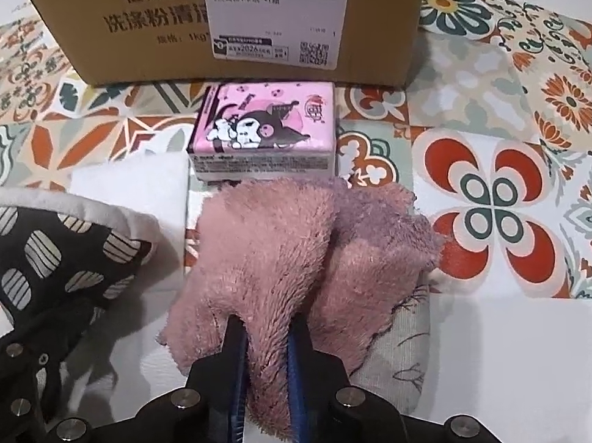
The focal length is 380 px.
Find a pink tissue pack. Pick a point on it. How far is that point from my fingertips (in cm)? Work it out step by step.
Where the fingertips would meet: at (267, 329), depth: about 12.9 cm
Pink tissue pack: at (253, 129), depth: about 17.1 cm
Ahead = object depth - fingertip depth = 17.1 - 12.9 = 4.2 cm
Right of the fingertips: about -0.6 cm
Down from the fingertips: about -8.1 cm
Distance = sqrt(ahead^2 + right^2 + down^2) = sqrt(4.2^2 + (-0.6)^2 + (-8.1)^2) = 9.1 cm
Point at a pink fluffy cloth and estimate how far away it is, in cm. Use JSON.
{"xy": [335, 252], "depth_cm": 12.2}
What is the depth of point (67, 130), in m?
0.236
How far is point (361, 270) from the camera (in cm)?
12.0
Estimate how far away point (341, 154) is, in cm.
19.5
